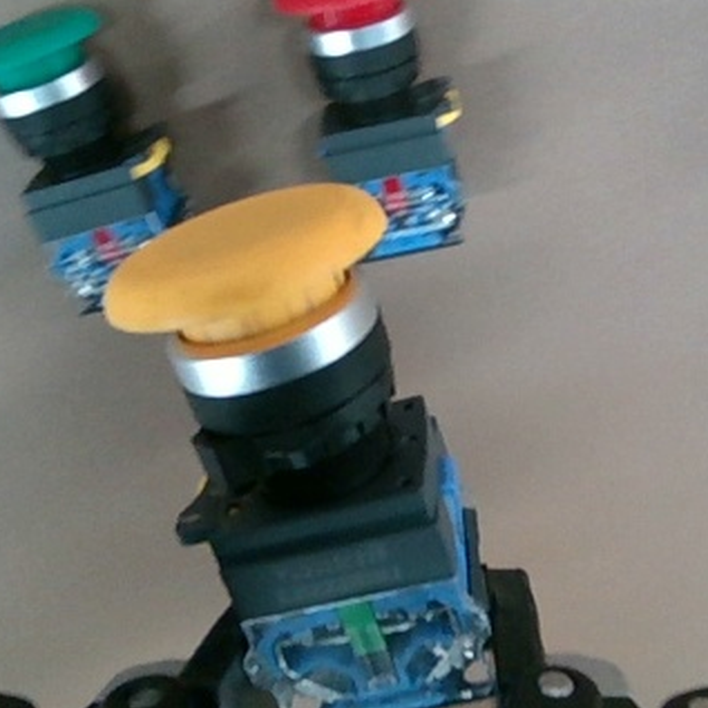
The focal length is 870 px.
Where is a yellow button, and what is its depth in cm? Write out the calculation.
Pixel: (244, 269)
Opposite edges: (108, 314), (386, 222)
Size in the image = sqrt((386 - 108)**2 + (314 - 222)**2) = 293 px
Physical size ~ 3.9 cm
Depth = focal length * physical size / size in the image = 870 * 3.9 / 293 = 11.6 cm
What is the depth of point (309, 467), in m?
0.120
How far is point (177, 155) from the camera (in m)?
0.258
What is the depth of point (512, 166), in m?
0.266
